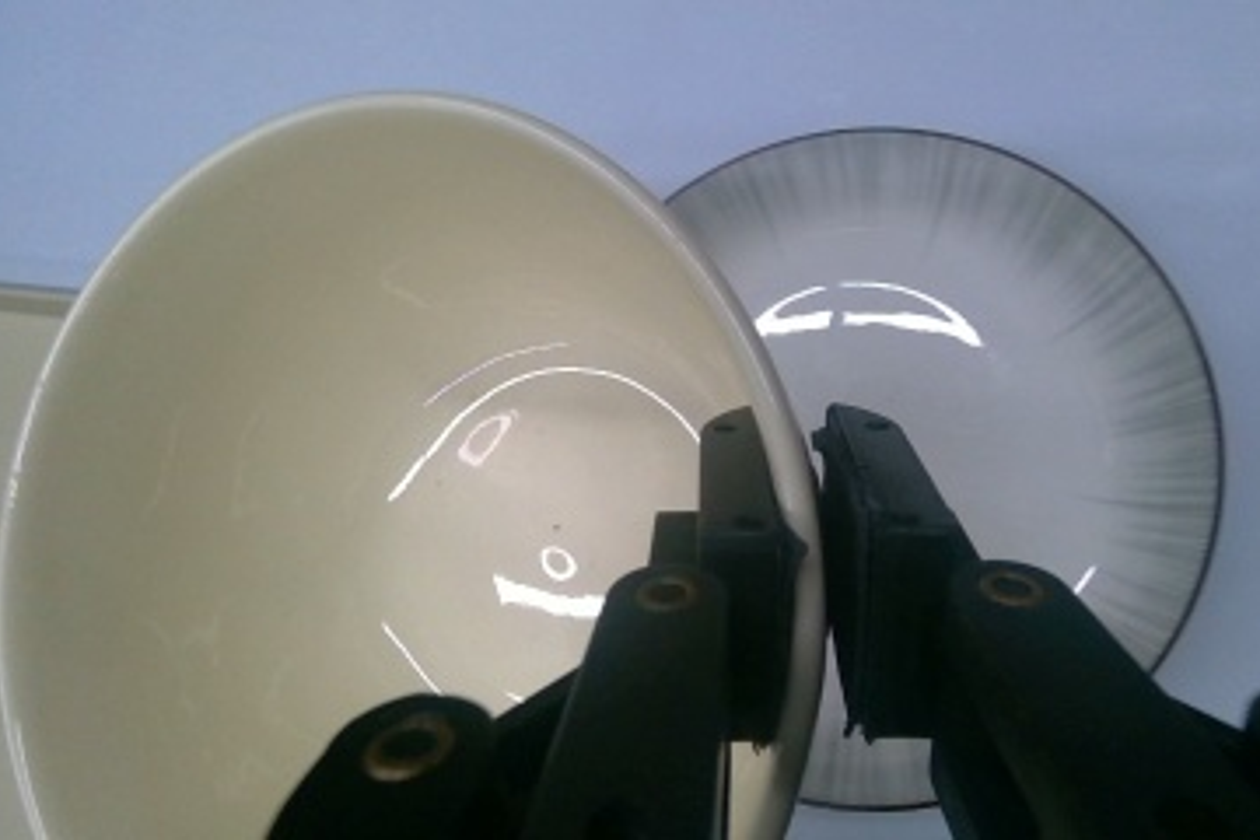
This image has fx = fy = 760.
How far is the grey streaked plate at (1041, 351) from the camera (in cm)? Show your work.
Real size ≈ 16.2 cm
Edges: (732, 161), (1215, 502)
Apparent size = √((1215 - 732)² + (502 - 161)²) = 591 px
Distance = focal length · real size / apparent size = 760 · 16.2 / 591 = 20.8 cm
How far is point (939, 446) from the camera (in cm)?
22.3
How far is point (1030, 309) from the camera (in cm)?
21.1
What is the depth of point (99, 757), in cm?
12.7
